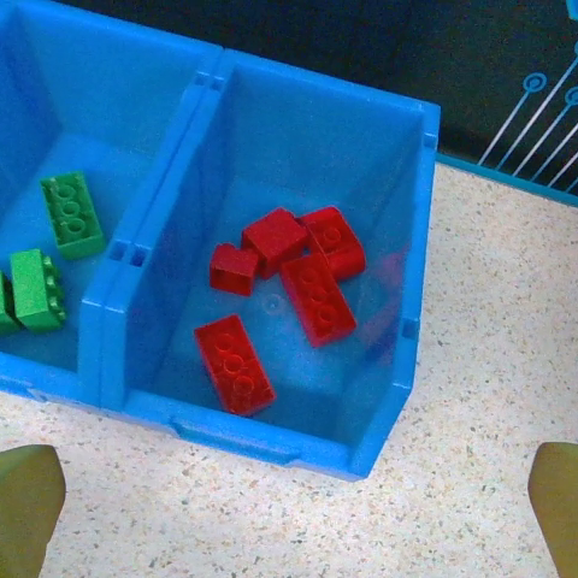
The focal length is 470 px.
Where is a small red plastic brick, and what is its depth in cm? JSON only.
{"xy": [245, 390], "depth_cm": 30.1}
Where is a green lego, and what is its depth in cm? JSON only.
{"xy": [78, 235], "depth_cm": 33.6}
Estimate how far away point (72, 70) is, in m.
0.34
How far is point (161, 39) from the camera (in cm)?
31.1
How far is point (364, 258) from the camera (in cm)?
36.7
